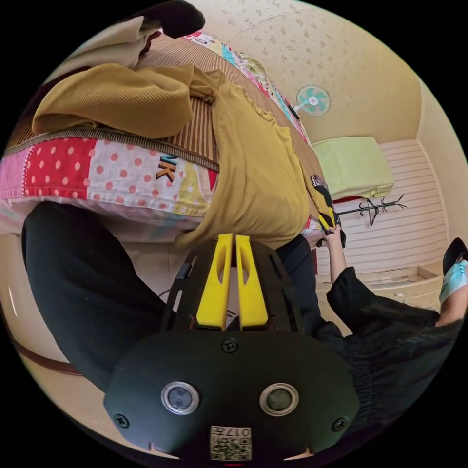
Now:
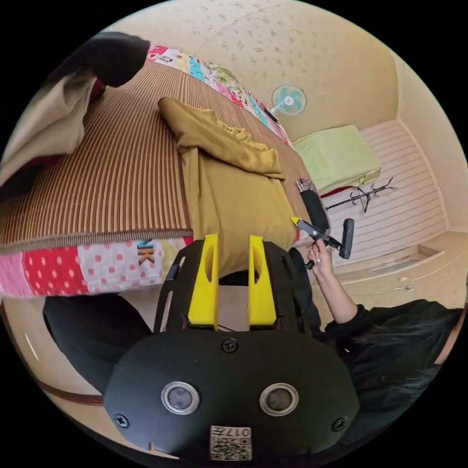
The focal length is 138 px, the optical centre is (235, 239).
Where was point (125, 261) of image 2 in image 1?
[142, 169]
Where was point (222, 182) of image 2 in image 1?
[249, 141]
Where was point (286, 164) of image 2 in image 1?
[304, 158]
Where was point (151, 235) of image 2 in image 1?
[178, 153]
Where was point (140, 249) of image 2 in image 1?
[162, 162]
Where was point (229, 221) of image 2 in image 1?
[253, 172]
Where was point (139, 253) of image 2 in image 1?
[160, 165]
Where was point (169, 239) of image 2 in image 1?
[194, 165]
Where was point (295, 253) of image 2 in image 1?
[301, 241]
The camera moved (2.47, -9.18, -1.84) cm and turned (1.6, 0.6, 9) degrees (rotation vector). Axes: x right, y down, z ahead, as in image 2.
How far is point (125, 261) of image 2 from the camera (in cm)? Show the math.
Same point in image 1: (142, 169)
Lens distortion: too large to triangulate
Estimated depth ≈ 15.2 cm
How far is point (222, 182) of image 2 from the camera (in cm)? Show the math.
Same point in image 1: (249, 141)
Lens distortion: too large to triangulate
Estimated depth ≈ 29.8 cm
